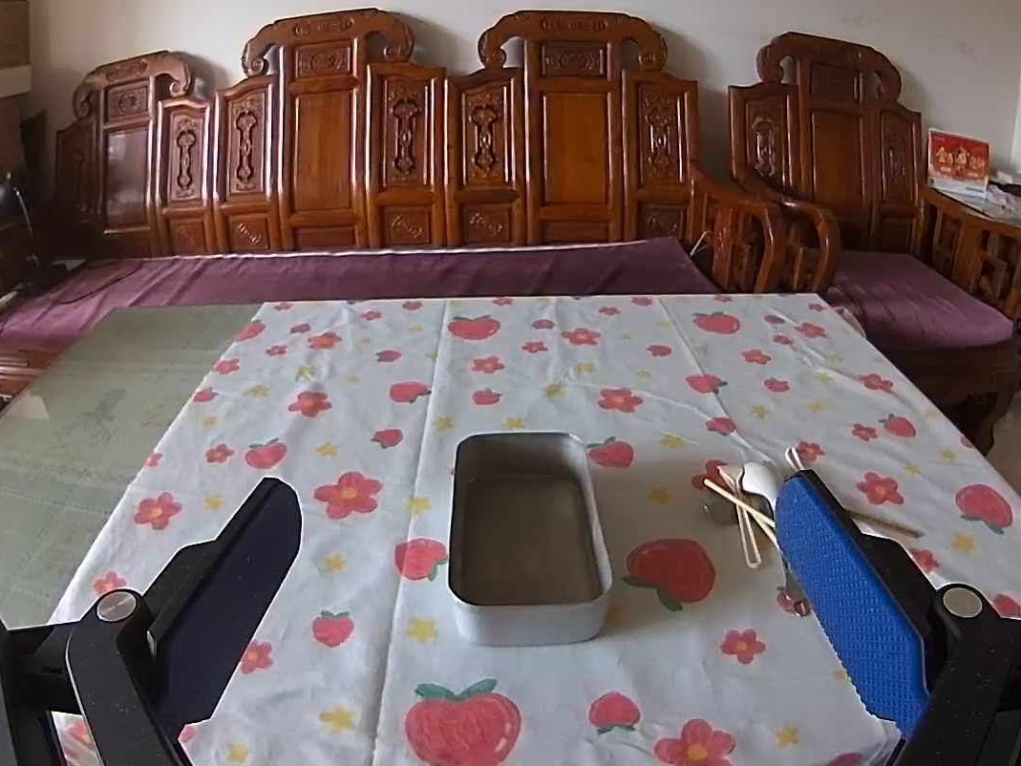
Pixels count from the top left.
Would you mind estimating how wide the metal tray at x=530, y=576 is? (in cm) Number only.
13.5

Tell me how far into the scene the metal tray at x=530, y=576 sits, measured from the camera. (in cm) Number only.
46.4

